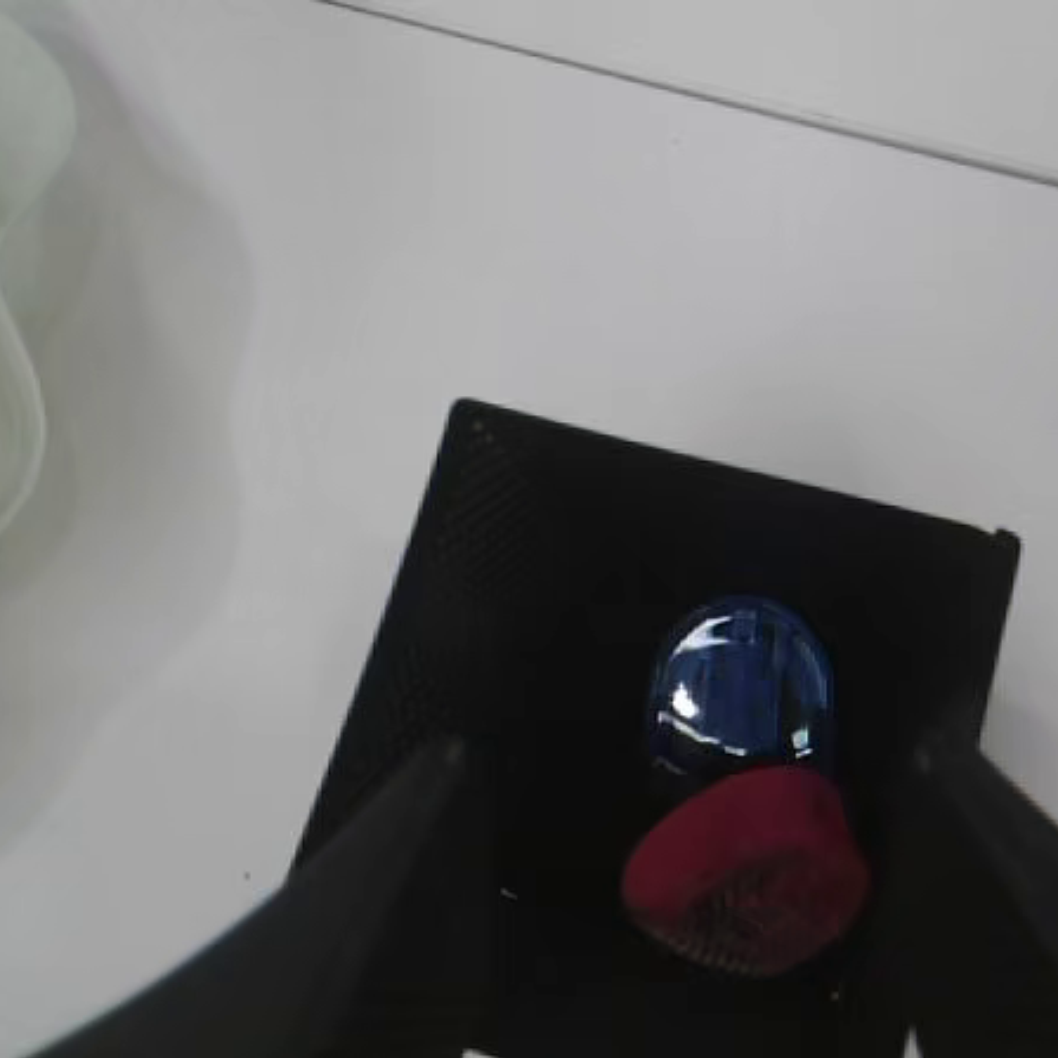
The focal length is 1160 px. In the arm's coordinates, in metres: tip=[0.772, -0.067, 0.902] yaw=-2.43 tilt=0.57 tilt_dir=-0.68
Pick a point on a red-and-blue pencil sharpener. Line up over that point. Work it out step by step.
Red-and-blue pencil sharpener: pixel (740, 820)
Where the gripper would land: (684, 762)
Error right in the image ≈ 0.007 m
Error up in the image ≈ -0.004 m
Image right, in the arm's axes = (cos(yaw), sin(yaw)) = (cos(-2.43), sin(-2.43)) = (-0.757, -0.653)
Image up, in the arm's axes = (-sin(yaw), cos(yaw)) = (0.653, -0.757)
Move = error right × image right + error up × image up = 0.007 × (-0.757, -0.653) + (-0.004) × (0.653, -0.757) = (-0.008, -0.002) m
New position = tip + move = (0.772, -0.067) + (-0.008, -0.002) = (0.764, -0.069) m
Distance to move = √((-0.008)² + (-0.002)²) = 0.008 m
Lined up already (within 0.02 m)? 0.008 < 0.02, so yes
